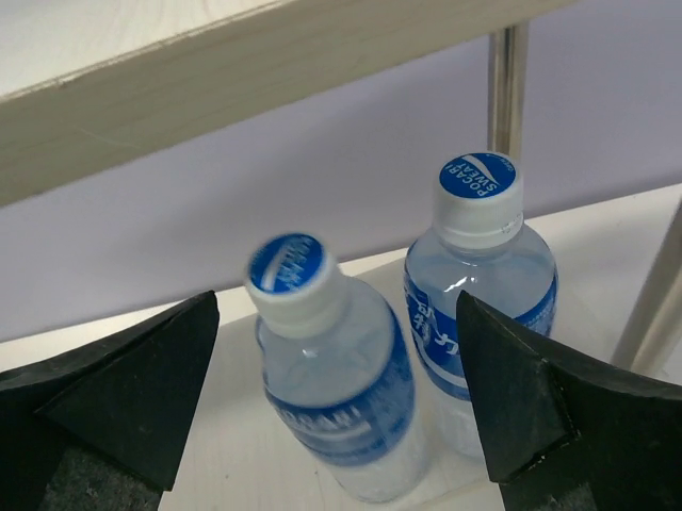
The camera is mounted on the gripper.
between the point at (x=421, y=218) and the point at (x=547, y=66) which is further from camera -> point at (x=421, y=218)
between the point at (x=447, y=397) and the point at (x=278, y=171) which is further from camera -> point at (x=278, y=171)
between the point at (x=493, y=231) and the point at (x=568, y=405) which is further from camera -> point at (x=493, y=231)
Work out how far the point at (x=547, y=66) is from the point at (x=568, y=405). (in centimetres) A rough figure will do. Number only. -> 39
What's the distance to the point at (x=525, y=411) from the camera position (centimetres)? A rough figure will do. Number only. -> 9
